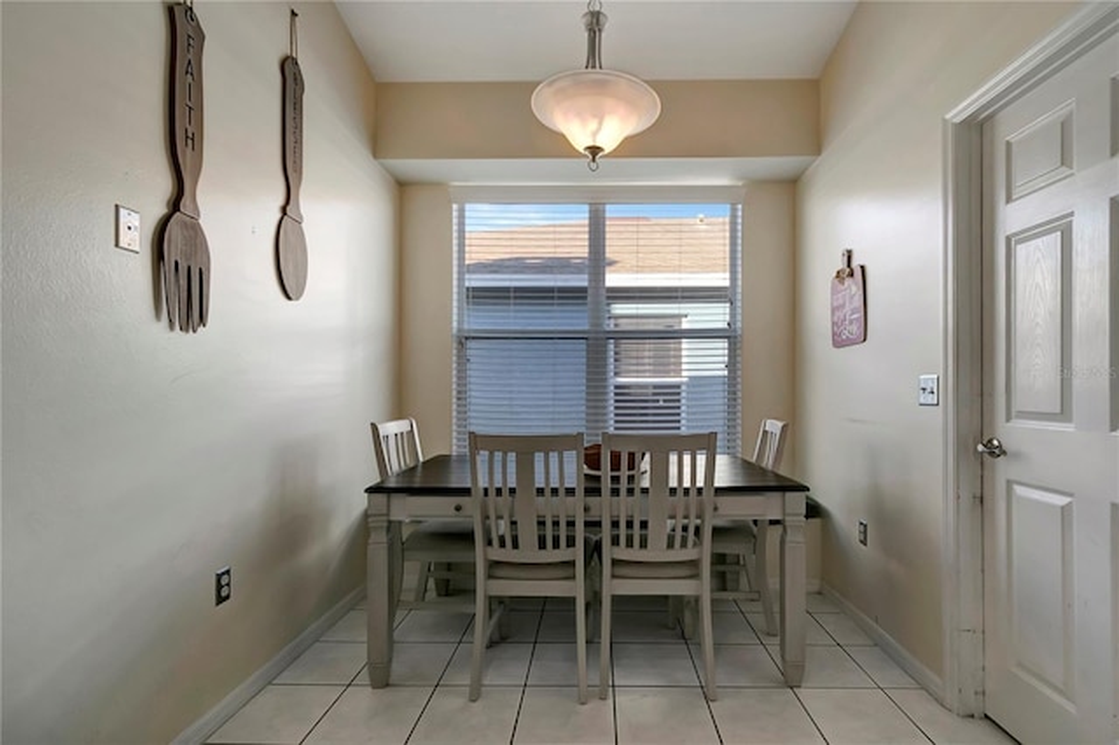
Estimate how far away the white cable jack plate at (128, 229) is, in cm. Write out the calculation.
Endpoints: (128, 207), (128, 251)
Real span ≈ 11.5 cm
Span in the image = 251 − 207 = 44 px
Focal length ≈ 540 px
Depth = focal length × real span ÷ span in the image = 540 × 11.5 ÷ 44 = 141.1 cm
